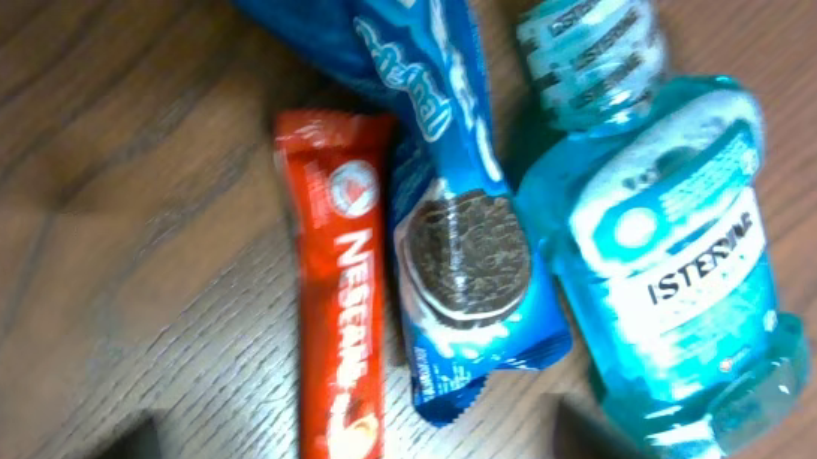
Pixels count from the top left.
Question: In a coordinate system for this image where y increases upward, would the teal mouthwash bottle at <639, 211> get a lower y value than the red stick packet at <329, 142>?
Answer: yes

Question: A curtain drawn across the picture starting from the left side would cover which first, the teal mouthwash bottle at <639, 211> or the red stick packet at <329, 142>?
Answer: the red stick packet

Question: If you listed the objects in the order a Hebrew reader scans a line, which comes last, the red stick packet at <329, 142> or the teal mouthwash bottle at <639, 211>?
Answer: the red stick packet

